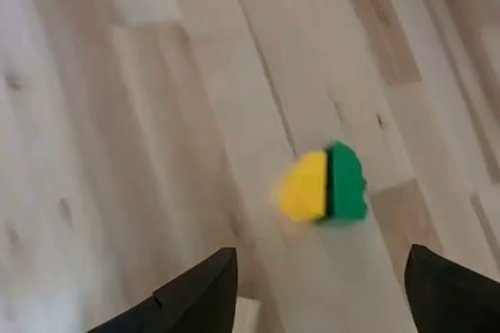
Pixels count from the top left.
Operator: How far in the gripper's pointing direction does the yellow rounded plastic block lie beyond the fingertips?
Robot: 4.2 inches
